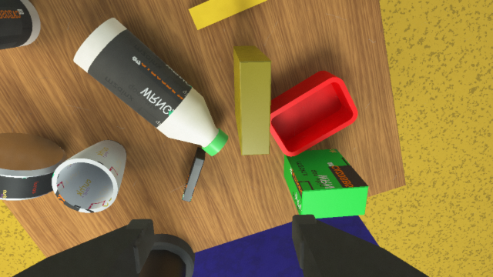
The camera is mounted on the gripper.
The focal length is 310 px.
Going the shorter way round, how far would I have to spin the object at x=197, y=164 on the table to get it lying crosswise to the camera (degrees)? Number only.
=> 70
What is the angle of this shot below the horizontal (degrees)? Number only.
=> 68
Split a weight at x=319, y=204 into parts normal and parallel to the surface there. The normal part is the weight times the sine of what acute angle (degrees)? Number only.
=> 90
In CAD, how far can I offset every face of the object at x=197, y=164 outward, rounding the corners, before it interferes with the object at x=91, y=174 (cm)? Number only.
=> 7.1
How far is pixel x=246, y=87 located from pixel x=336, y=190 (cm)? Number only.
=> 14.6
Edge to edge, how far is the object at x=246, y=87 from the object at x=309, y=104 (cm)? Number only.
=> 0.8
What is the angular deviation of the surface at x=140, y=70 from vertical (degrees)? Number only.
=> 60
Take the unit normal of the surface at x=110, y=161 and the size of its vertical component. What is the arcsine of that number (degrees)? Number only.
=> 7
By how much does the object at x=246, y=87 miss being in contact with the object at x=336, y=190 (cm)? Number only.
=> 6.4
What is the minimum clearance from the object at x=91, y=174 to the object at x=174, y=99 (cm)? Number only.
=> 5.3
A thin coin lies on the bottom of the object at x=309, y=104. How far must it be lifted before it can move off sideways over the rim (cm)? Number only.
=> 3.5
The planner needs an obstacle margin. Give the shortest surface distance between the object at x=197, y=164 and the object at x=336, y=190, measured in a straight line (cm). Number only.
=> 9.8
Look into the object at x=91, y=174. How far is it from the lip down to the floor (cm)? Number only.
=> 7.2
